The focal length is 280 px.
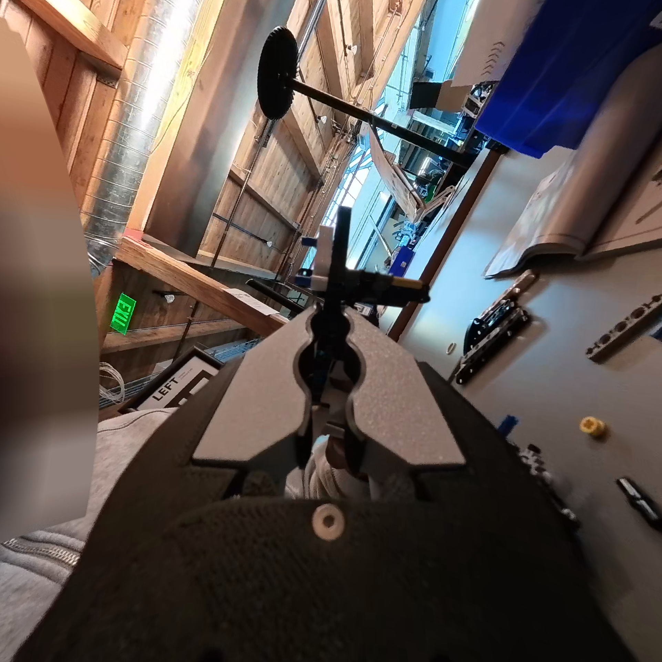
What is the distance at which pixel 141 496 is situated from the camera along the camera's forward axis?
57 mm

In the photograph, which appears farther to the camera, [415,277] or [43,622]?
[415,277]

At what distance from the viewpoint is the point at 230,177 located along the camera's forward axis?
3799 mm

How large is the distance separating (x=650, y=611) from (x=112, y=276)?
3384mm

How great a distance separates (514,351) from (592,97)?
20.1cm

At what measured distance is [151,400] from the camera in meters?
0.69

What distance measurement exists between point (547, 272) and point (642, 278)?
8.8 centimetres

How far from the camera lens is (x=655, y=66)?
0.539 feet

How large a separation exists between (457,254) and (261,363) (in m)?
0.60

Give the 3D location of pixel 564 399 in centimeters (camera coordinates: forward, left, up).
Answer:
(14.3, -11.9, -3.5)

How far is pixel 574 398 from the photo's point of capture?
138mm

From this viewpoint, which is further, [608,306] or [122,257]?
[122,257]

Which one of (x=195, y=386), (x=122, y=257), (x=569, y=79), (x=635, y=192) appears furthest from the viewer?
(x=122, y=257)

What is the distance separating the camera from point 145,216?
2314 millimetres

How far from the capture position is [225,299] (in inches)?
83.85

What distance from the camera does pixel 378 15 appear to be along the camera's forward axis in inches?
188.02

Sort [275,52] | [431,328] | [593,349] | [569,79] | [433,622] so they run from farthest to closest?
1. [275,52]
2. [431,328]
3. [569,79]
4. [593,349]
5. [433,622]

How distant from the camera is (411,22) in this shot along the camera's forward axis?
16.353ft

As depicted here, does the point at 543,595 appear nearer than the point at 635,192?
Yes

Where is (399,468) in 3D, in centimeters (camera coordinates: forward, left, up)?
(6.5, -1.6, -3.2)

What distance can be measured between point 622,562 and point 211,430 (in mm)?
135

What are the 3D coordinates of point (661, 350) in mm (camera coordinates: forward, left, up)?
(110, -130, -8)
